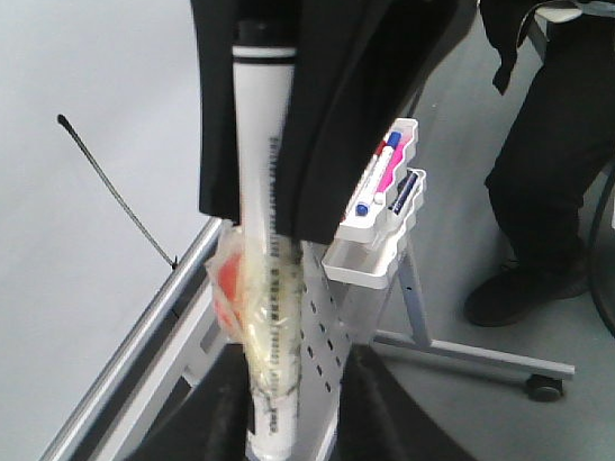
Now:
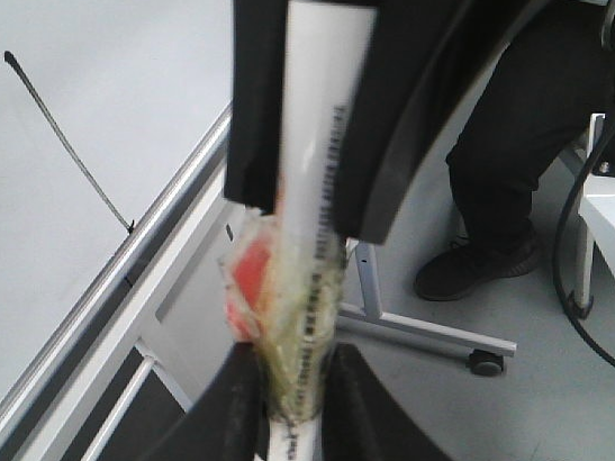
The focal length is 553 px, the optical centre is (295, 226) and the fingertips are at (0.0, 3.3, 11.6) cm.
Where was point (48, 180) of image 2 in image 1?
[99, 224]
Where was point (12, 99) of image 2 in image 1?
[67, 155]
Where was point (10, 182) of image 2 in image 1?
[67, 228]
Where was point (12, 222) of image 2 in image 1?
[69, 262]
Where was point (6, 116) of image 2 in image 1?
[62, 170]
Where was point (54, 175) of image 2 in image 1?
[104, 220]
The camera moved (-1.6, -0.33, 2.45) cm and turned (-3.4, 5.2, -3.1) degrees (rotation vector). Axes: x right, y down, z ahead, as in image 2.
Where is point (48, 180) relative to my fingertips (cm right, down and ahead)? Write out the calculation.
In image 1: (99, 224)
Lens distortion: small
Without the rotation = (99, 224) rotated by (3.4, -5.2, 3.1) degrees = (41, 178)
Parallax in x = 41 - 48 = -7 px, too small to triangulate
Depth: about 33.1 cm
Right of the camera: about -14.6 cm
Down from the camera: about -2.7 cm
Offset = (right, down, depth) - fingertips = (-14.6, -2.7, 33.1) - (0.0, 3.3, 11.6) = (-14.6, -6.0, 21.5) cm
Is that point where the fingertips would close? no
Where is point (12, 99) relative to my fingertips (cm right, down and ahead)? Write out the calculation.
In image 1: (67, 155)
Lens distortion: small
Without the rotation = (67, 155) rotated by (3.4, -5.2, 3.1) degrees = (8, 103)
Parallax in x = 8 - 12 = -4 px, too small to triangulate
Depth: about 30.1 cm
Right of the camera: about -15.2 cm
Down from the camera: about -6.8 cm
Offset = (right, down, depth) - fingertips = (-15.2, -6.8, 30.1) - (0.0, 3.3, 11.6) = (-15.2, -10.1, 18.5) cm
Is that point where the fingertips would close? no
